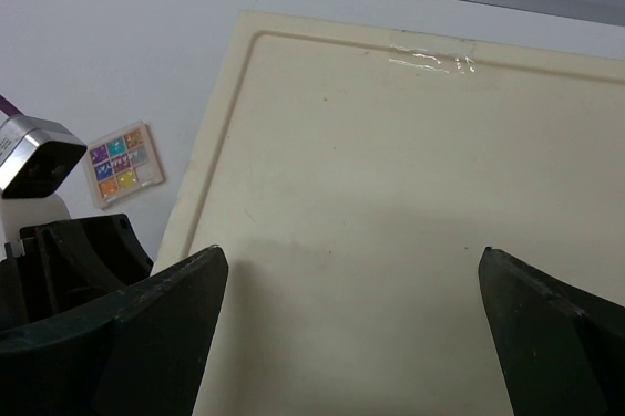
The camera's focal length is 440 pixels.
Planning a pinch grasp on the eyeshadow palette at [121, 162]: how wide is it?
Around 2.8 in.
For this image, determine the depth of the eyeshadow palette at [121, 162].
Around 17.1 in.
